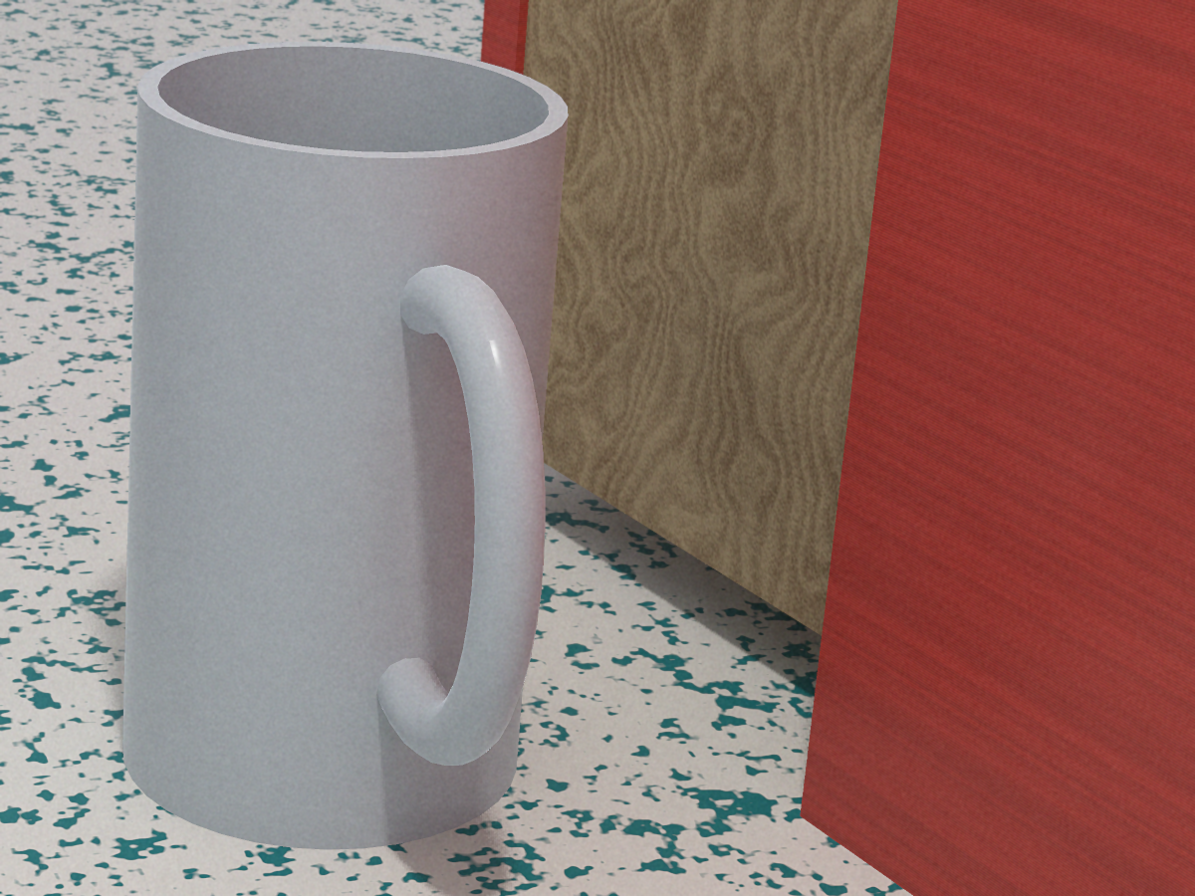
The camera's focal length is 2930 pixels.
Prompt: Which is the more faraway one, the mug at pixel x=337, y=436 or the spot at x=246, y=41? Answer in a sentence.
Response: It's the spot at x=246, y=41.

Prompt: What's the camera's distance to the spot at x=572, y=92? Round it. Tell me briefly.
Response: Depth: 22in.

Prompt: Tell me whether the spot at x=213, y=269 is closer to the camera than the spot at x=771, y=508. Write 1 for yes and 0 for no.
Response: 1

Prompt: what depth is the spot at x=768, y=196 at
Round it. Answer in a sentence.
Response: That's 20in.

Prompt: what is distance of the spot at x=477, y=14 to the camera
Round it. Answer in a sentence.
Response: It's about 39in away.

Prompt: Tell me how far into the scene the spot at x=1104, y=81 sits, measured from the camera. Round it. Tell me briefly.
Response: Close to 16in.

Prompt: How far is the spot at x=246, y=41 to the mug at pixel x=337, y=436? Round it. Tell me briefly.
Response: Close to 20in.

Prompt: How much distance lies between the spot at x=213, y=269 and the spot at x=572, y=92, point to point? Round it. Tell me briefly.
Response: About 5in.

